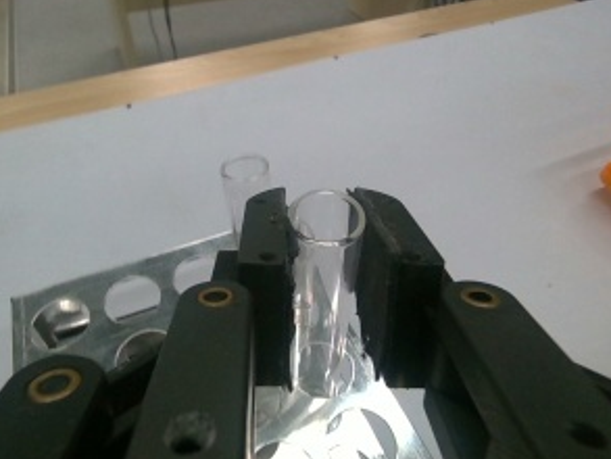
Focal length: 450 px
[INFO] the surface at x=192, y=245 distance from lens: 261 millimetres.
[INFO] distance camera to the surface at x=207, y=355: 61 millimetres.
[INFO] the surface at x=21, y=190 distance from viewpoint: 289 millimetres.
